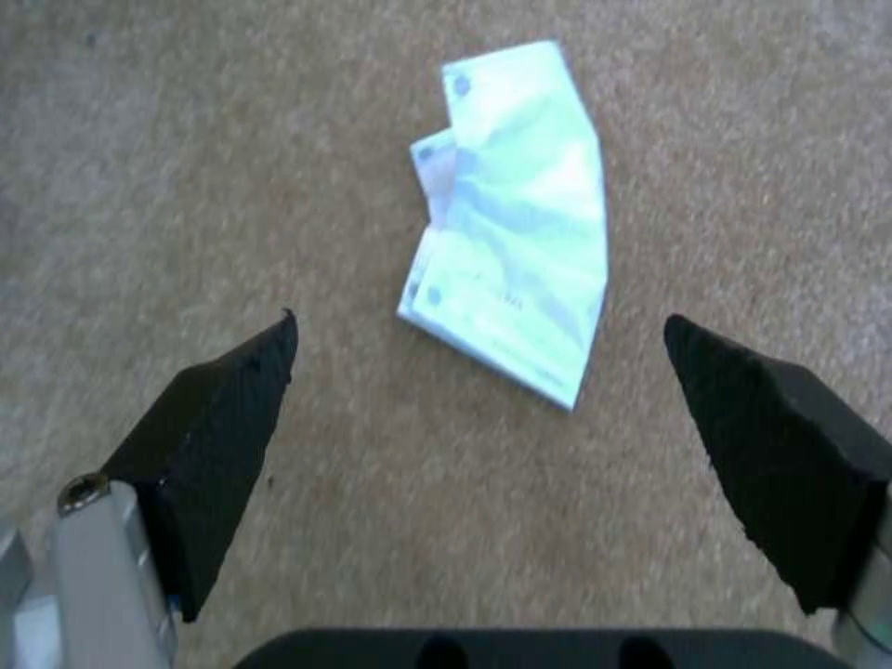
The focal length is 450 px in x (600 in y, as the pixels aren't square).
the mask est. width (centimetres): 8.6
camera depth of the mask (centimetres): 21.1
